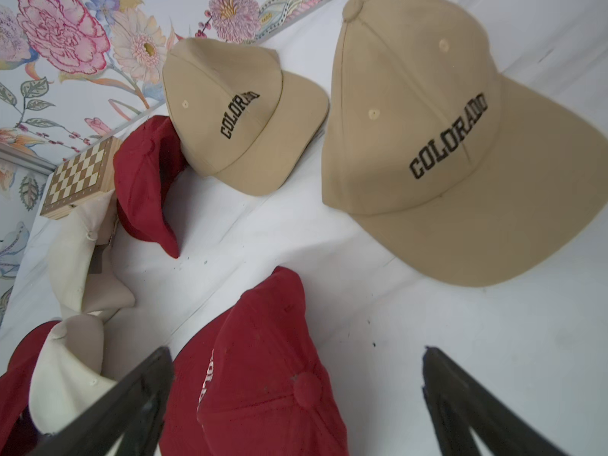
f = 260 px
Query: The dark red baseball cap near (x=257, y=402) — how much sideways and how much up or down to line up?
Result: Left by 24 mm; down by 70 mm.
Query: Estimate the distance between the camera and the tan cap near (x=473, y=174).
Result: Approx. 205 mm.
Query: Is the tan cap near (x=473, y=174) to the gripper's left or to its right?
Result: Right.
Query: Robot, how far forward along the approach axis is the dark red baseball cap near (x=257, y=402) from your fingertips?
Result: Approx. 27 mm.
